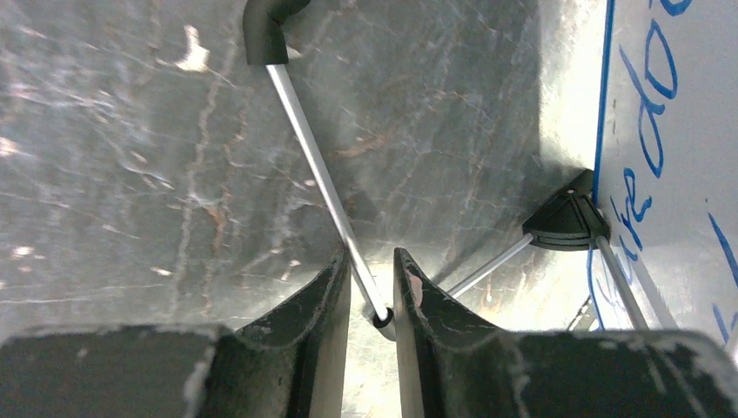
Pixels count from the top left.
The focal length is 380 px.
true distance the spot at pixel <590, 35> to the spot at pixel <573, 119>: 4.3 centimetres
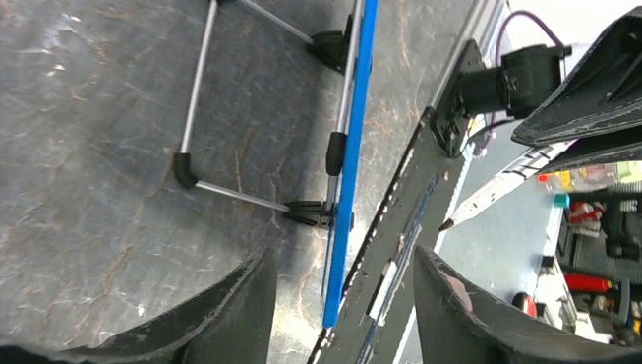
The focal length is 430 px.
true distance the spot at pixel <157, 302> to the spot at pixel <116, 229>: 5.5 centimetres
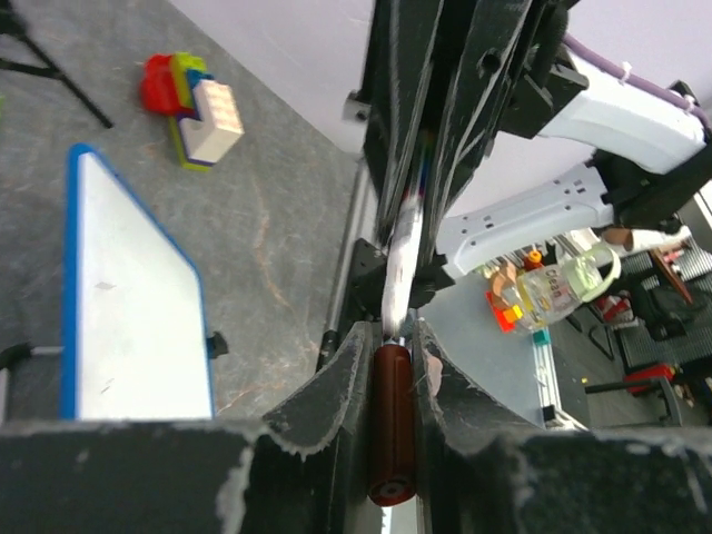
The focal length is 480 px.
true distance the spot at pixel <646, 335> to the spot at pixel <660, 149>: 434.0 centimetres
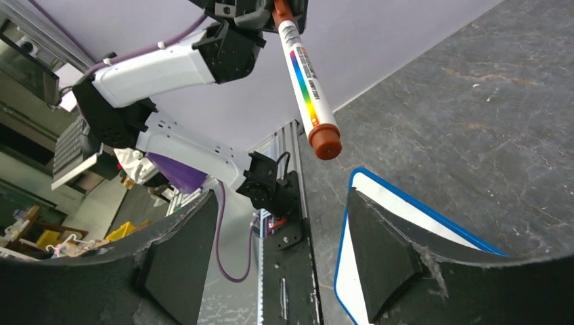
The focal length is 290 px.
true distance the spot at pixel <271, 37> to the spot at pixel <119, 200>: 493.7 centimetres
